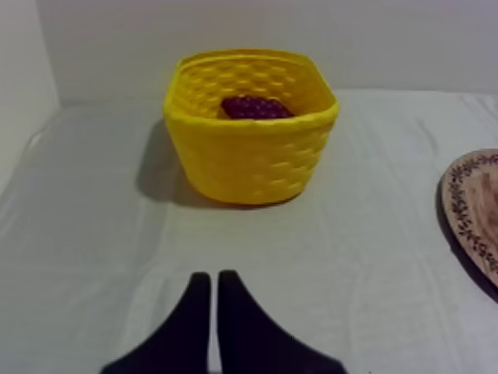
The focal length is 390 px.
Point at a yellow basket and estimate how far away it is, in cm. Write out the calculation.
Pixel: (253, 149)
Edge pixels: (166, 126), (333, 126)
Apparent size = 333 - 166 = 167 px
Physical size ≈ 17.4 cm
Distance = focal length * physical size / apparent size = 390 * 17.4 / 167 = 40.6 cm
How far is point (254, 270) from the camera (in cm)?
36.0
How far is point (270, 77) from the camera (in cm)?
55.2
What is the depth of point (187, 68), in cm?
53.2
